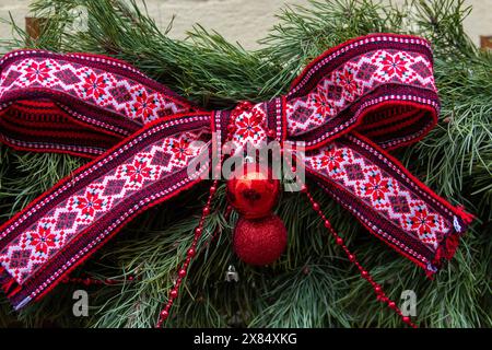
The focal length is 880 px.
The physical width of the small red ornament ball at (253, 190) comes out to 2.2 inches.
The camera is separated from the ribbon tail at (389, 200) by 37.3 inches.
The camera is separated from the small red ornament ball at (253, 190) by 35.8 inches.
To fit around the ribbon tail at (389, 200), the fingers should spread 2.9 inches.
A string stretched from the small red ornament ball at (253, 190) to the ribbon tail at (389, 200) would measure 6.0 inches.
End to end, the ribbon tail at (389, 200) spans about 7.1 inches.
